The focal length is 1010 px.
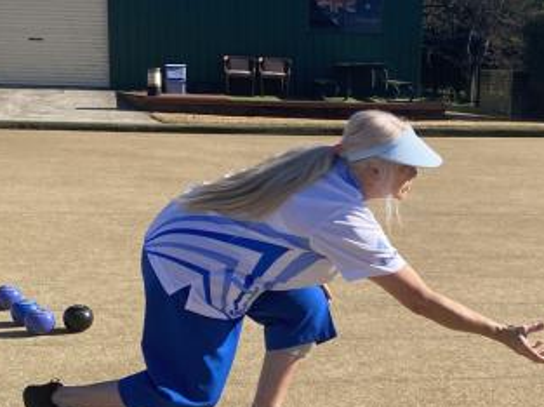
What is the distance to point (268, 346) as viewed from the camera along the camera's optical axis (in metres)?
3.81

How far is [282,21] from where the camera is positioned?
27376 millimetres

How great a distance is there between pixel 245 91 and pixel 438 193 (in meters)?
16.1

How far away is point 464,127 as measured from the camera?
20.5 m

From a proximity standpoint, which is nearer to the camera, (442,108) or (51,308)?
(51,308)

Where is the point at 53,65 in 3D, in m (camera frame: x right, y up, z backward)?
(-5.72, 3.59, -27.15)

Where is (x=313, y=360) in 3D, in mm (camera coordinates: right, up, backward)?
(213, -806, -5119)

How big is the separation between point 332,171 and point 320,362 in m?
2.03

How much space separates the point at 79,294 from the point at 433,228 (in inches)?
153

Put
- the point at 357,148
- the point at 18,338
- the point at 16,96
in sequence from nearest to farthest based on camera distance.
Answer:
the point at 357,148 → the point at 18,338 → the point at 16,96

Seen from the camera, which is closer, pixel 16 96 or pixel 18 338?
pixel 18 338

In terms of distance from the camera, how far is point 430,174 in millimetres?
13233

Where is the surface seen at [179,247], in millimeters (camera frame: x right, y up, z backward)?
(-312, -152, -3447)

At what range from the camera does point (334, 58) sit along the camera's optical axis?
27722mm

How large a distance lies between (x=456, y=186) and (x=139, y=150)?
5.26 m

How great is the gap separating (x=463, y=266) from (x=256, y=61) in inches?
772

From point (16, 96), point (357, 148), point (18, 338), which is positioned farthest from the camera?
point (16, 96)

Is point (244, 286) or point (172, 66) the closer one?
point (244, 286)

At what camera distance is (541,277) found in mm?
7203

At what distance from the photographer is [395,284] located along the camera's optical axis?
329cm

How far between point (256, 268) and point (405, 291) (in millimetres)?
515

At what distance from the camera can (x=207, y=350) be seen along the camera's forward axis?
11.2ft

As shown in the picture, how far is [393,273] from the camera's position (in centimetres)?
328
